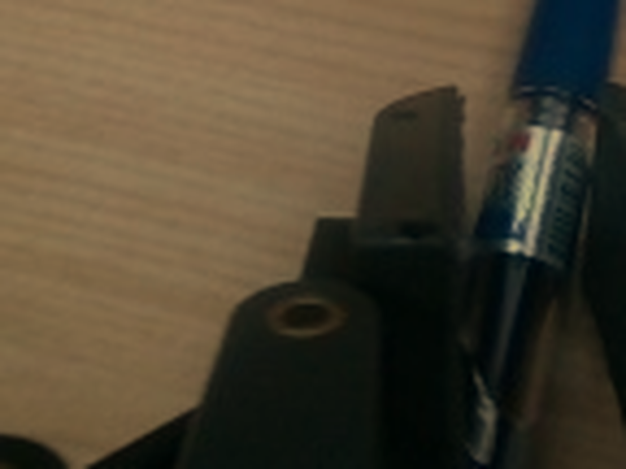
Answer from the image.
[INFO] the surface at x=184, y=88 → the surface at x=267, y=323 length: 6 cm
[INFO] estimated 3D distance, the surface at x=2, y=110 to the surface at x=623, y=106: 8 cm
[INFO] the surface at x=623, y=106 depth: 9 cm
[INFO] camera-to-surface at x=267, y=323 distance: 7 cm
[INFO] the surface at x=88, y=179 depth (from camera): 12 cm
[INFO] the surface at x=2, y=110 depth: 13 cm
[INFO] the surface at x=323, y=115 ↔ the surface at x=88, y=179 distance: 3 cm
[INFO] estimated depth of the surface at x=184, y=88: 12 cm
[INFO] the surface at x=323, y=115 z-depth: 12 cm
